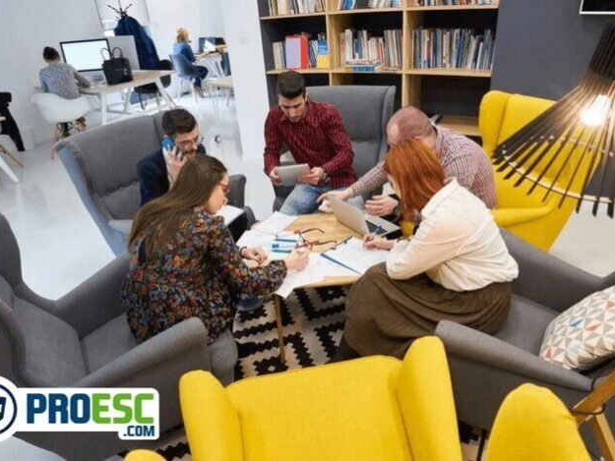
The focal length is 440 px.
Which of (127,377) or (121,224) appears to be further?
(121,224)

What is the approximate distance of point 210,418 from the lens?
49.0 inches

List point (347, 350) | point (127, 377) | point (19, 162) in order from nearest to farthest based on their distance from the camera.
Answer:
point (127, 377) → point (347, 350) → point (19, 162)

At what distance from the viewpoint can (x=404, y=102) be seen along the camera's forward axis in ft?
13.3

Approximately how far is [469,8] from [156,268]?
314 cm

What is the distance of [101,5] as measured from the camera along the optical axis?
7597 mm

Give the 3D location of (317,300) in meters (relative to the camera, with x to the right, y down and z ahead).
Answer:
(0.06, 0.43, 2.76)

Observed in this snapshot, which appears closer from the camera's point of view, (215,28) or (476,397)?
(476,397)

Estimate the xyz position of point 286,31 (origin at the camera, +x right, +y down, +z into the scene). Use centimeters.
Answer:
(-21, -205, 458)

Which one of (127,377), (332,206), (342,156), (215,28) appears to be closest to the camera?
(127,377)

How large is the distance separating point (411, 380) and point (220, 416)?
570mm

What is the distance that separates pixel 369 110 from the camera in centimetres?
318

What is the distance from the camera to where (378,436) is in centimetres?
137

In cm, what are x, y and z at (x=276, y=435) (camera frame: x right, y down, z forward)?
(-10, 64, 139)

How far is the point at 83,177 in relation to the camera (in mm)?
2497

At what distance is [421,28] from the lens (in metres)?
3.81

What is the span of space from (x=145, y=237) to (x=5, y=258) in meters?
0.59

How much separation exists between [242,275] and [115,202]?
1323 millimetres

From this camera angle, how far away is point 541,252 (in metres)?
1.93

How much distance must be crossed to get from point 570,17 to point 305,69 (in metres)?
2.25

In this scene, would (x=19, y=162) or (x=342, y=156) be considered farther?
(x=19, y=162)

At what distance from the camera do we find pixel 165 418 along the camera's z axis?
171 centimetres

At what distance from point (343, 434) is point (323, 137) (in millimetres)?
2045
